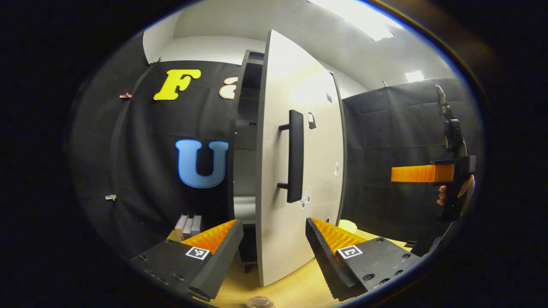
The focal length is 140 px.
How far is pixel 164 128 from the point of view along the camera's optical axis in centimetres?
59.8

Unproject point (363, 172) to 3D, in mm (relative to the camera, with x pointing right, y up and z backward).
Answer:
(831, -171, -1048)

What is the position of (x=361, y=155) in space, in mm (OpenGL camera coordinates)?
(835, 7, -1082)

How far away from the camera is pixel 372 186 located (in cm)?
94.1

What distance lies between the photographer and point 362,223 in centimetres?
92.4

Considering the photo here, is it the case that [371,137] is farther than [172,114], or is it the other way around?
[371,137]

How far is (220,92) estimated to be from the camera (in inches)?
30.00

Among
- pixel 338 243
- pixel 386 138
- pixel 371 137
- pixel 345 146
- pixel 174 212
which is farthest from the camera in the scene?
pixel 371 137

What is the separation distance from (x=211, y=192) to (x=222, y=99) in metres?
0.65

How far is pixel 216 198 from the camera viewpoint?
701 mm

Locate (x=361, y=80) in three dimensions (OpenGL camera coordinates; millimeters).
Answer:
(1523, 1456, -1614)

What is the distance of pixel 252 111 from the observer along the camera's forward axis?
2.097ft

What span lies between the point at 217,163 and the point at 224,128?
0.773ft

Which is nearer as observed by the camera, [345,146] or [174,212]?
[345,146]

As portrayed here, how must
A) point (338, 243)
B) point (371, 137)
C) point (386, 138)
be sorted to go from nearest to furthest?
point (338, 243), point (386, 138), point (371, 137)

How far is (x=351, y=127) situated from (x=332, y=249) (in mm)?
1427

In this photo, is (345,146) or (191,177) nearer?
(345,146)

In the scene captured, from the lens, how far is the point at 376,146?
95.5cm

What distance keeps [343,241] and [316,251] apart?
27mm

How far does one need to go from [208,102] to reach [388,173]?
146.5cm

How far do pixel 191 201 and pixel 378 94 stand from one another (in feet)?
5.78

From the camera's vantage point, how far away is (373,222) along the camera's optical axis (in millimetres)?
830

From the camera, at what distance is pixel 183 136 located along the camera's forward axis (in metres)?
0.65
